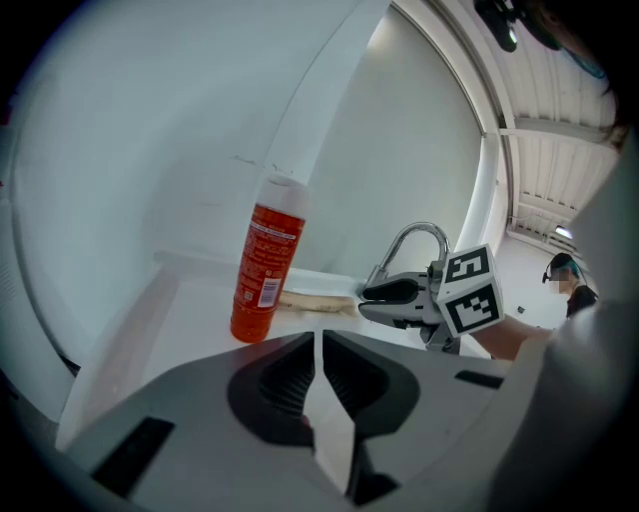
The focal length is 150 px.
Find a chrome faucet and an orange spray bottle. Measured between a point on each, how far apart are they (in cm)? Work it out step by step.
Chrome faucet: at (392, 246), depth: about 38.2 cm
Orange spray bottle: at (267, 265), depth: about 15.4 cm
Difference across the image: about 25.7 cm
Depth difference = 38.2 - 15.4 = 22.8 cm
Straight-line distance = sqrt(difference across the image^2 + depth difference^2) = sqrt(25.7^2 + 22.8^2) = 34.4 cm
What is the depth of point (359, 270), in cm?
66.0
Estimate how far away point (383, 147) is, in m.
0.48
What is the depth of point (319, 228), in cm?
50.0
